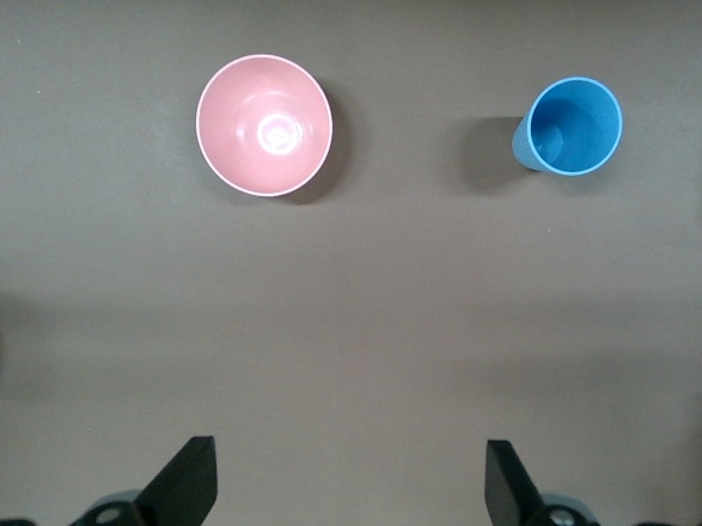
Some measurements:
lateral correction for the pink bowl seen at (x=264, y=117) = left
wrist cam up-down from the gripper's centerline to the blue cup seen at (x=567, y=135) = up by 175 mm
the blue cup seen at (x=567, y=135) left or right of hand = right
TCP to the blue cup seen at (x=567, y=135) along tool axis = 343 mm
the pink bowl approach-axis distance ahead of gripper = 362 mm
